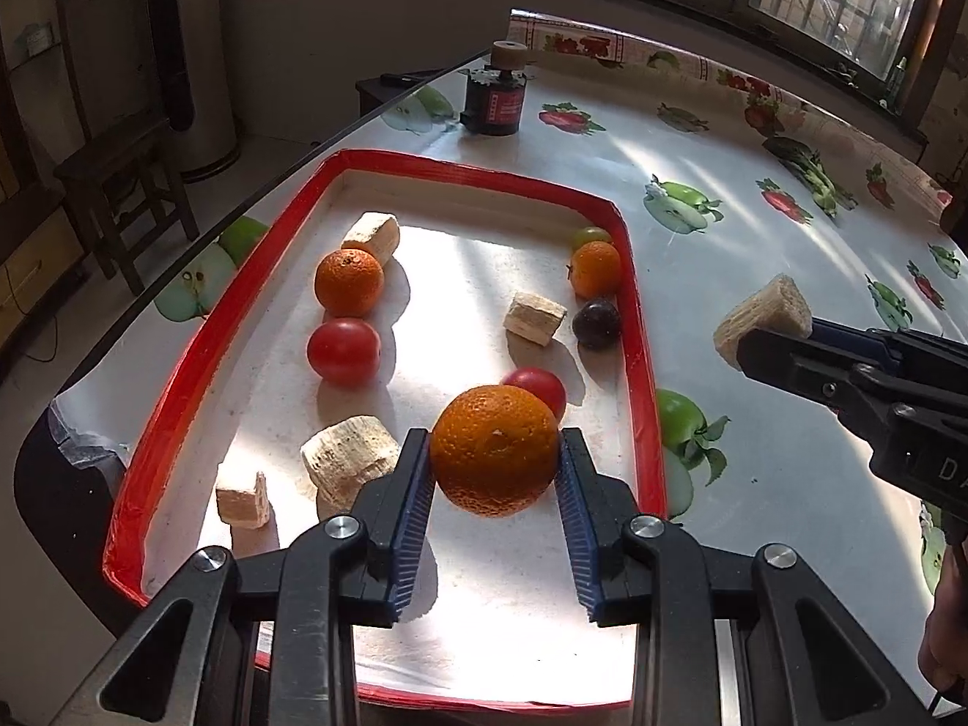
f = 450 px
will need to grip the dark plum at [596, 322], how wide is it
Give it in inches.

1.1 in

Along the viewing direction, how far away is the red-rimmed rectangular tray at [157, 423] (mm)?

140 mm

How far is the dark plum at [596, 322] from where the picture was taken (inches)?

9.2 in

